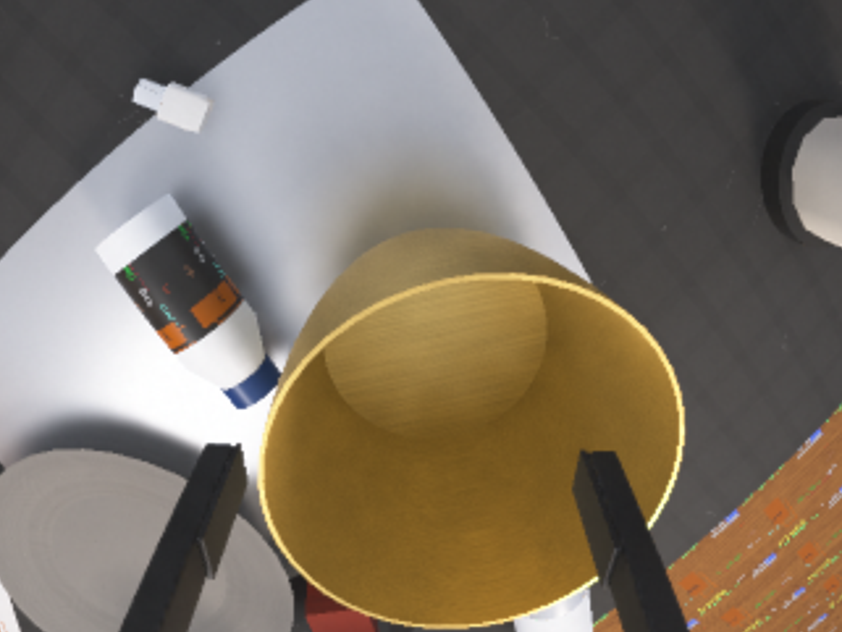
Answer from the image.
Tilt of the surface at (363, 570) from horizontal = 88 deg
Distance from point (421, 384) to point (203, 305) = 12.5 centimeters
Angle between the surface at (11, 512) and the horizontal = 25 deg
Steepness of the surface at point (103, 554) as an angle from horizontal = 0 deg
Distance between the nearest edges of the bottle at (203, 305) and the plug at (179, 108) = 3.1 centimeters
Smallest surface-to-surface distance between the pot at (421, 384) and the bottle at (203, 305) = 1.4 centimeters
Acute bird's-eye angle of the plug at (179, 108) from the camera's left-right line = 25 deg
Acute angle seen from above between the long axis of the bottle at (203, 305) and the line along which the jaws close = 57 deg
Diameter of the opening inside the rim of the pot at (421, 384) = 14.8 centimeters
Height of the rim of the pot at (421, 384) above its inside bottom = 12.5 centimeters
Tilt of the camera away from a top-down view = 22 deg
